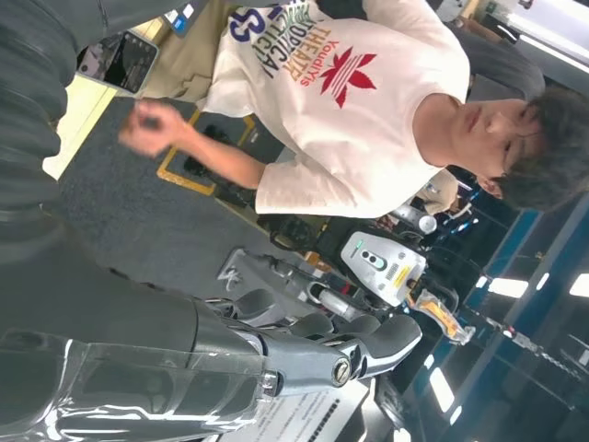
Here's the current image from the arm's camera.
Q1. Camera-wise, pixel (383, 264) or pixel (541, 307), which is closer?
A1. Pixel (383, 264)

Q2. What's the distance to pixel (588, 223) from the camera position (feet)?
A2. Approx. 12.3 ft

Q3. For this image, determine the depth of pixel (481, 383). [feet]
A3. Approx. 12.6 ft

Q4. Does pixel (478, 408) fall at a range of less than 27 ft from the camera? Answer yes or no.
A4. Yes

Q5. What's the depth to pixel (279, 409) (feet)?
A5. Approx. 24.2 ft

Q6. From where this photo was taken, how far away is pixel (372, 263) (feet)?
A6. Approx. 6.3 ft

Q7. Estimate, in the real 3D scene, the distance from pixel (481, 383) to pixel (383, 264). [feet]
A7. Approx. 9.2 ft

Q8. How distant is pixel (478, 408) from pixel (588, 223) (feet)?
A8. Approx. 7.1 ft

